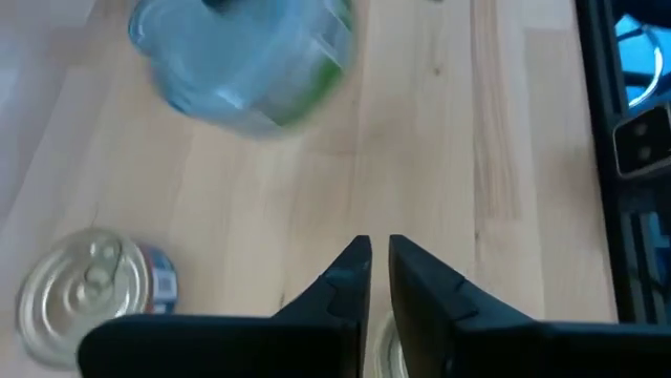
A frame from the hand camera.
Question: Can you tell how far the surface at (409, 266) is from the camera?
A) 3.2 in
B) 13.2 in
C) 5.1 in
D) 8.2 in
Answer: A)

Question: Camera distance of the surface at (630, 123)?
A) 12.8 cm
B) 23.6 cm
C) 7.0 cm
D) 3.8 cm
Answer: B)

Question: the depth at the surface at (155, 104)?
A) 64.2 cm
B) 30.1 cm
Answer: B)

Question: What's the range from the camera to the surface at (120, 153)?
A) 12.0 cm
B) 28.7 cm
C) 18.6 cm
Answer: B)

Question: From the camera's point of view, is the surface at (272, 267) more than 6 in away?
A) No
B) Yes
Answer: B)

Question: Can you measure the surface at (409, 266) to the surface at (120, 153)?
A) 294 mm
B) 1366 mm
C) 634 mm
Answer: A)

